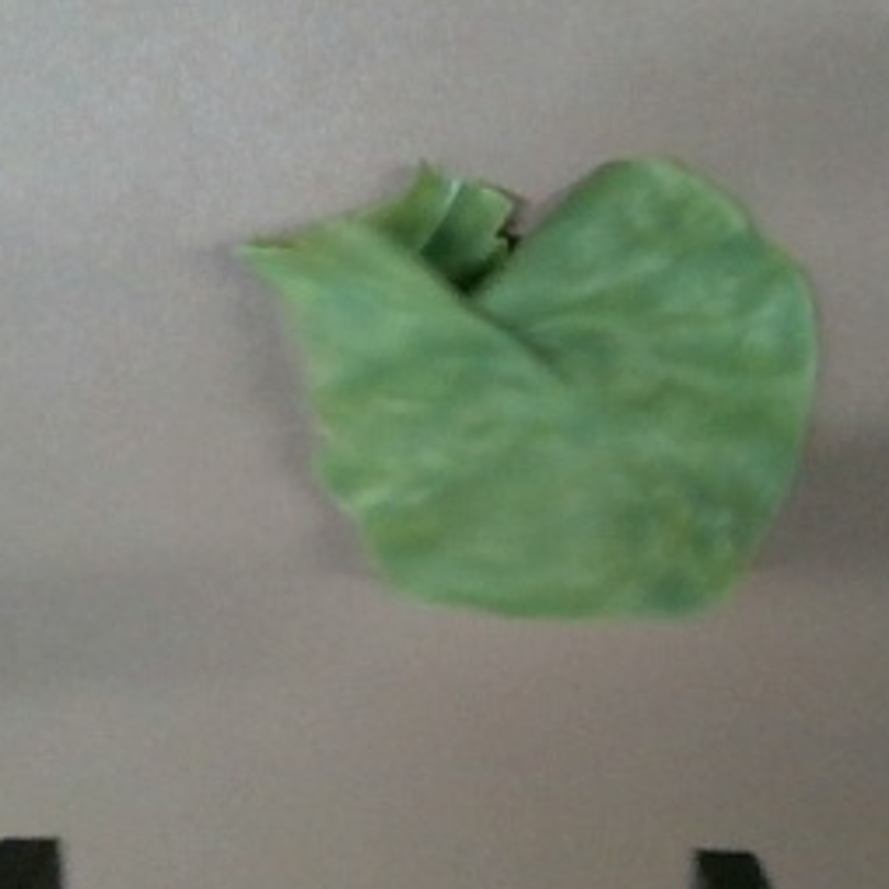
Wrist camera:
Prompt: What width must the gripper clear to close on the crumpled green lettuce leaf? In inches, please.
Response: 4.5

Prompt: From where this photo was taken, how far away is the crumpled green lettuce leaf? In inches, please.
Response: 11.5

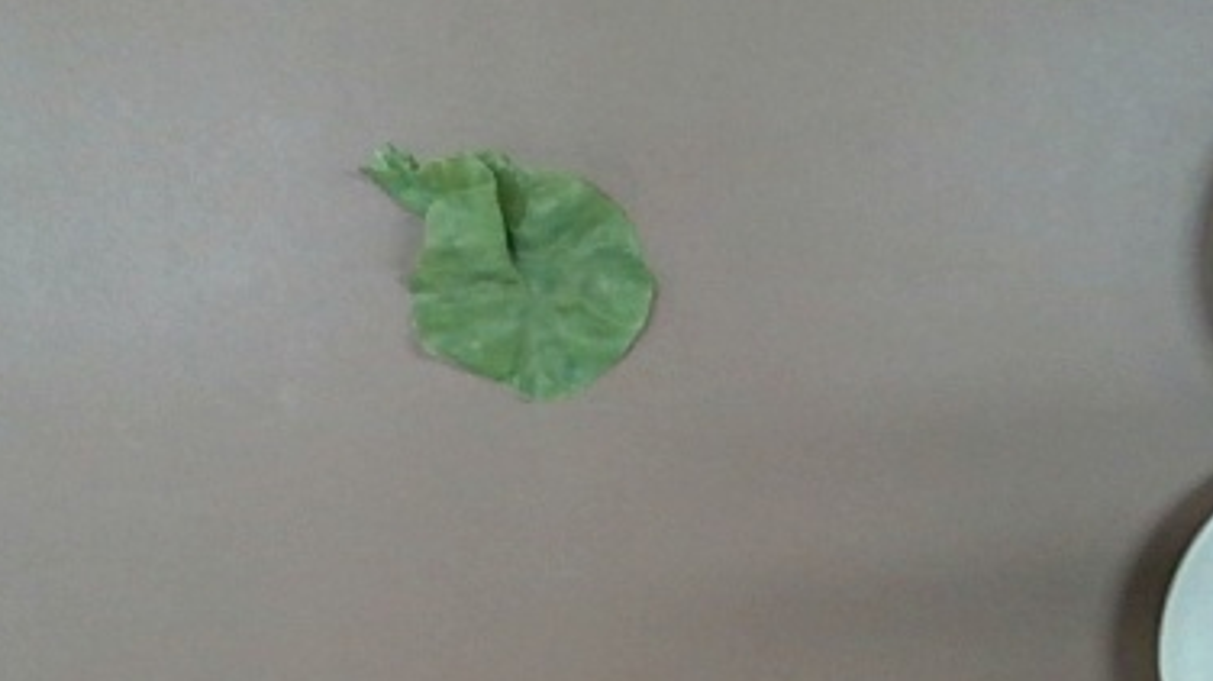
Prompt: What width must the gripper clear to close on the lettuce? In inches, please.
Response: 4.4

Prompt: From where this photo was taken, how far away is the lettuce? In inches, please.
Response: 23.5

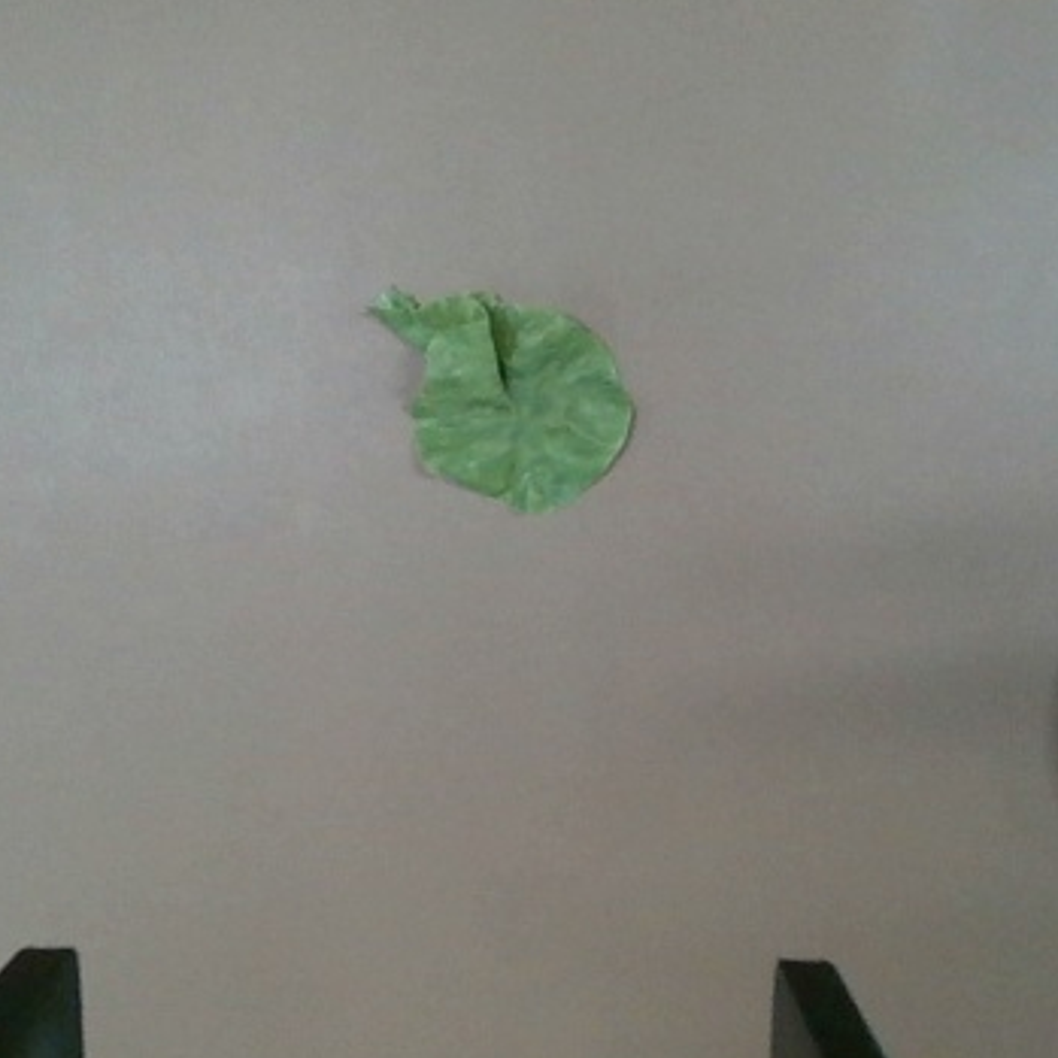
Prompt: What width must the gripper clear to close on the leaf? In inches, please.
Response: 4.4

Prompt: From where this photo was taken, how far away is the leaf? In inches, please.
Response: 24.5

